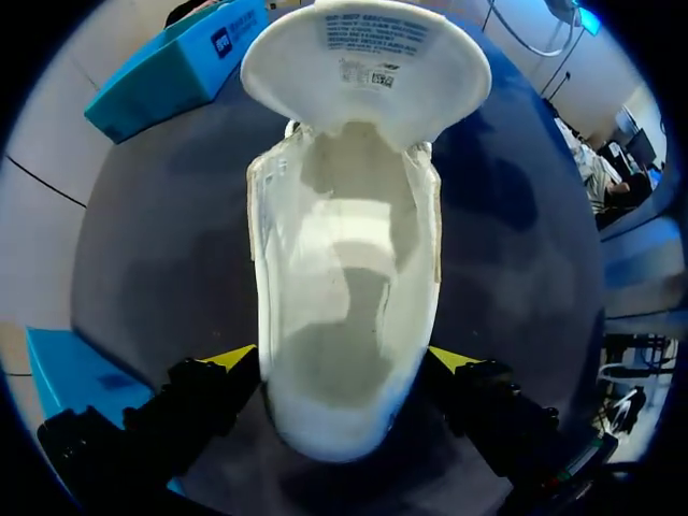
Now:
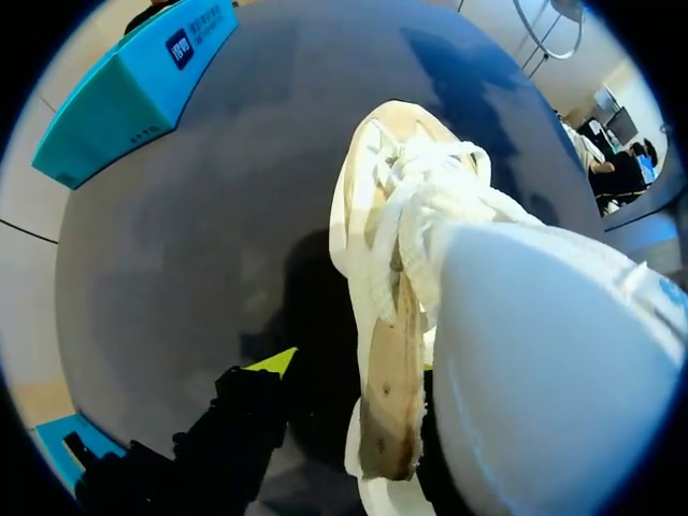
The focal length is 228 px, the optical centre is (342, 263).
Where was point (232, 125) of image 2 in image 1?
[255, 100]
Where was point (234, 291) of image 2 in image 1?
[234, 201]
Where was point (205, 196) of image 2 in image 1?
[228, 143]
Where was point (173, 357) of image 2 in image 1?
[175, 252]
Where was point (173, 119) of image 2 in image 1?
[212, 94]
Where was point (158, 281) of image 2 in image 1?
[180, 197]
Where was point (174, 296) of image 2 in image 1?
[190, 206]
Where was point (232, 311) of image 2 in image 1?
[229, 214]
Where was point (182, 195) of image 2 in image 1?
[211, 142]
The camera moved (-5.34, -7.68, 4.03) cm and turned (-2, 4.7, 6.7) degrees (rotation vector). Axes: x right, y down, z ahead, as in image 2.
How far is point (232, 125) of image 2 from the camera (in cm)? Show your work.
Match in image 1: (255, 100)
Lens distortion: too large to triangulate
Depth ≈ 17.9 cm
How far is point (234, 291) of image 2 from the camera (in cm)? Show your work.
Match in image 1: (234, 201)
Lens distortion: too large to triangulate
Depth ≈ 15.4 cm
